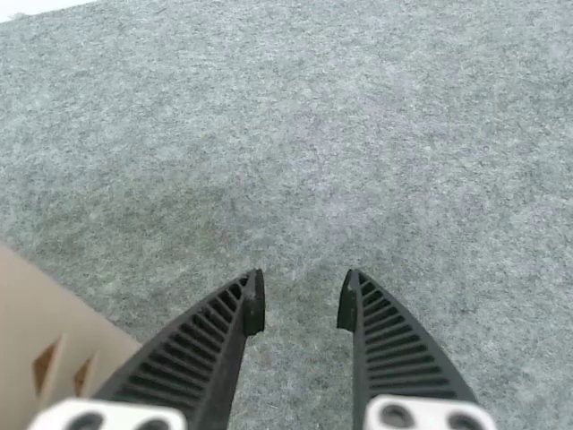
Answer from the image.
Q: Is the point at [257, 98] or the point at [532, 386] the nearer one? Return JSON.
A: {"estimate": "point at [532, 386]"}
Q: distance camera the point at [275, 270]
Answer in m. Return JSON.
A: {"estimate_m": 0.213}
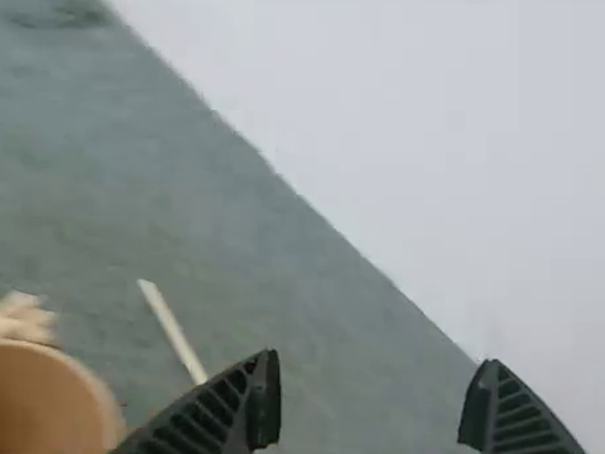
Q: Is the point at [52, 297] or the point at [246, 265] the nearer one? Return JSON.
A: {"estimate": "point at [52, 297]"}
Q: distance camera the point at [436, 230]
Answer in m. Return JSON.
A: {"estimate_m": 0.530}
